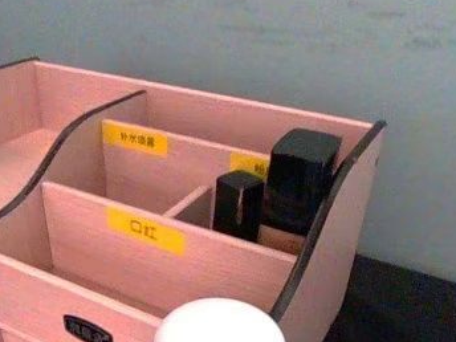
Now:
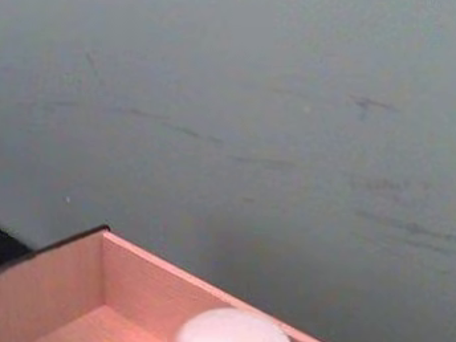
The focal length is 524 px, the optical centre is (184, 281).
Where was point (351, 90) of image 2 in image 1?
out of view
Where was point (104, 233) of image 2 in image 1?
[35, 62]
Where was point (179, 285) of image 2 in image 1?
[100, 83]
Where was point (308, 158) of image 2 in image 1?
out of view
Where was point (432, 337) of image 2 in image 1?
hidden
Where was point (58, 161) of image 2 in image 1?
out of view
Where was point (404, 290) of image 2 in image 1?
[261, 81]
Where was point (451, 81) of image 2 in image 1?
out of view
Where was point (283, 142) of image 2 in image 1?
out of view
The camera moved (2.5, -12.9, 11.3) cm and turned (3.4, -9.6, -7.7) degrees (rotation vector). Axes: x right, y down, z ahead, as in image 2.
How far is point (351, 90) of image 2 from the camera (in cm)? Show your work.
Same point in image 1: out of view, so can't triangulate
Estimated depth ~ 27.5 cm
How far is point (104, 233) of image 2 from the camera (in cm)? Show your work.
Same point in image 1: (35, 62)
Lens distortion: small
With the camera's turn undone = (35, 62) rotated by (-3.4, 9.6, 7.7) degrees = (155, 92)
Shift in y = 92 - 233 = -141 px
Pixels from centre = 92 - 281 = -189 px
Depth = (focal length * move down - pixels from centre * move ahead) / shift = (524 * (-12.9) - (-189) * 11.3) / (-141) = (-6759.6 - (-2135.7)) / (-141) = -4623.9 / (-141) = 32.8 cm
